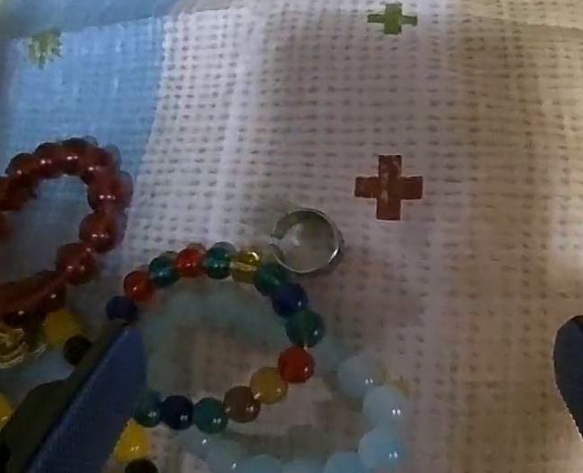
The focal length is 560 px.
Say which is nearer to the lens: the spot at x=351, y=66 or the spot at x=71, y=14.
spot at x=351, y=66
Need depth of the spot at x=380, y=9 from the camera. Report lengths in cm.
18.1
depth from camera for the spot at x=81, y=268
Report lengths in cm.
16.9
